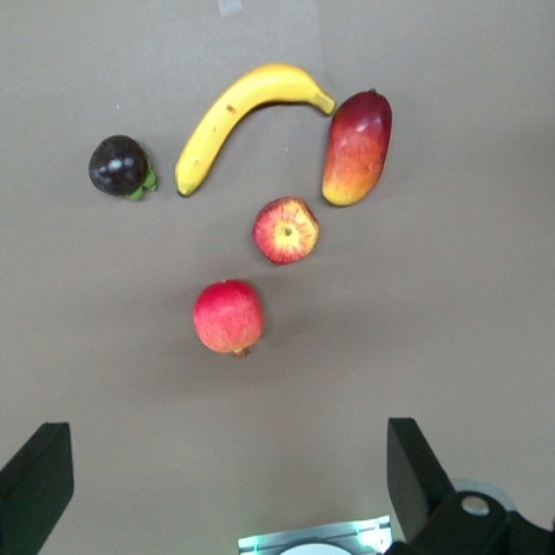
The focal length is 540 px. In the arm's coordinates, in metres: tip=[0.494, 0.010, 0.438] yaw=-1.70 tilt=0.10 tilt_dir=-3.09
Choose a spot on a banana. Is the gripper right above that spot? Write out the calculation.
Banana: pixel (269, 84)
Spot straight below the gripper: (250, 213)
Gap right in the image ≈ 0.024 m
Gap up in the image ≈ 0.137 m
Image right, in the arm's axes = (cos(yaw), sin(yaw)) = (cos(-1.70), sin(-1.70)) = (-0.129, -0.992)
Image up, in the arm's axes = (-sin(yaw), cos(yaw)) = (0.992, -0.129)
Move = gap right × image right + gap up × image up = 0.024 × (-0.129, -0.992) + 0.137 × (0.992, -0.129) = (0.133, -0.041) m
Target = tip + move = (0.494, 0.010) + (0.133, -0.041) = (0.627, -0.031) m
Distance to move = √(0.133² + (-0.041)²) = 0.139 m
Lined up (within 0.02 m)? 0.139 ≥ 0.02, so no
